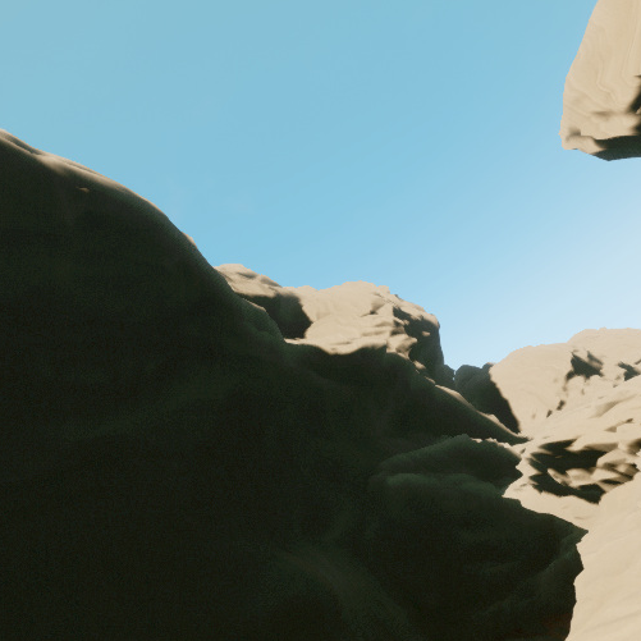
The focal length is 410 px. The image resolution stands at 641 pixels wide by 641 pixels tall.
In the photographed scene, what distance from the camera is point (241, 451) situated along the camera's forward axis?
22698 millimetres

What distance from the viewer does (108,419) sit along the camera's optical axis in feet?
59.9

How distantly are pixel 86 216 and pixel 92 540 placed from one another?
1721 centimetres

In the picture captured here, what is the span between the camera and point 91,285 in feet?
71.5

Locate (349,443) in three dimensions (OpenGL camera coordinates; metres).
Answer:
(2.16, -9.34, -31.05)

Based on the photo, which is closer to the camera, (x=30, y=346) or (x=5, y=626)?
(x=5, y=626)

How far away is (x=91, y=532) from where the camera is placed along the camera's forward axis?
14588 millimetres

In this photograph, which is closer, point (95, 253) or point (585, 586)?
point (585, 586)

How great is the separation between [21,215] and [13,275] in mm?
3225

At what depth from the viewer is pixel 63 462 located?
1627 cm

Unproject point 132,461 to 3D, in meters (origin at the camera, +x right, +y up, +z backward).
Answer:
(-8.52, -6.38, -17.97)

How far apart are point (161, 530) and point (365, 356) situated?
1034 inches

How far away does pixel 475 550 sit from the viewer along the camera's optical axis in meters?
19.8

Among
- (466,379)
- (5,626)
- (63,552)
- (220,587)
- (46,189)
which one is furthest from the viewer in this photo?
(466,379)

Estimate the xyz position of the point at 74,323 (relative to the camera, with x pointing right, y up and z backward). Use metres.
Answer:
(-12.53, -0.15, -20.20)

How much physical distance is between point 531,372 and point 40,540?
56.1 meters

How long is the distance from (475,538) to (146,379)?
1747 cm

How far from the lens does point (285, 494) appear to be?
72.8 ft

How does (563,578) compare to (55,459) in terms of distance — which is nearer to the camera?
(55,459)

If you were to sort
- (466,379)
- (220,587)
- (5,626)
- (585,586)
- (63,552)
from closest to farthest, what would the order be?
1. (585,586)
2. (5,626)
3. (63,552)
4. (220,587)
5. (466,379)

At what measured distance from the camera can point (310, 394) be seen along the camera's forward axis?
3078 cm

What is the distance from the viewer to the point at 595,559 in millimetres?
10270

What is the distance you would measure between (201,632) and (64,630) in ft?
14.1
